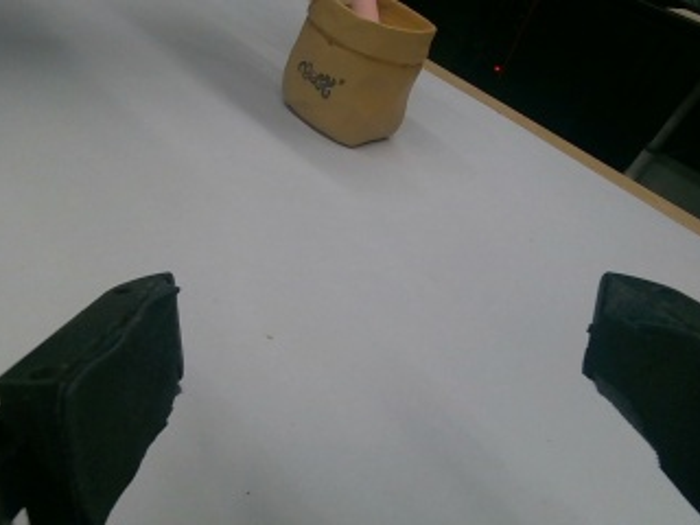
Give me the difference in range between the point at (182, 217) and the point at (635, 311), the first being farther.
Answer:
13.1 cm
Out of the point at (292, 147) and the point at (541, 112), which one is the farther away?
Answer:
The point at (541, 112)
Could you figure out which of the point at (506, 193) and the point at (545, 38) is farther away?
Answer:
The point at (545, 38)
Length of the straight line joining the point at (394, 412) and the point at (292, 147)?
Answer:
17.8 cm
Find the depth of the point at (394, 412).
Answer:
17.0 cm
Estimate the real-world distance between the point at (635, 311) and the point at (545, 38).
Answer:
186.7 cm
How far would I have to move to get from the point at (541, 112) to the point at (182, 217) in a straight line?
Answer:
174.5 cm
